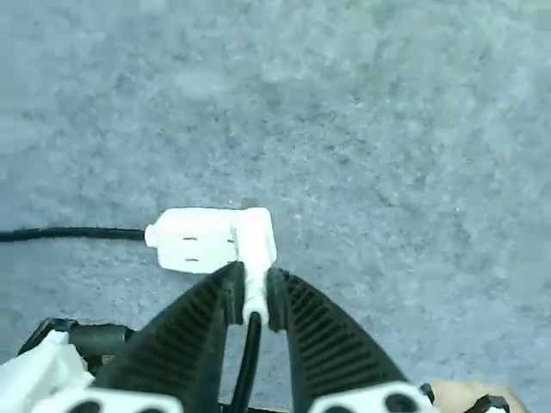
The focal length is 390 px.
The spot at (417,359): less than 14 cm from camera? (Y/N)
N
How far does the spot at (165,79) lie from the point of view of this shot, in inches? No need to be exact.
7 in
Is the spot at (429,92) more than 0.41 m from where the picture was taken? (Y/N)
N
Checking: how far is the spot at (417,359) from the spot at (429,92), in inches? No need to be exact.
6 in
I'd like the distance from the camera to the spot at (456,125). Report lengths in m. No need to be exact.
0.18 m
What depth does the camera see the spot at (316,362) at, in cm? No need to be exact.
9 cm
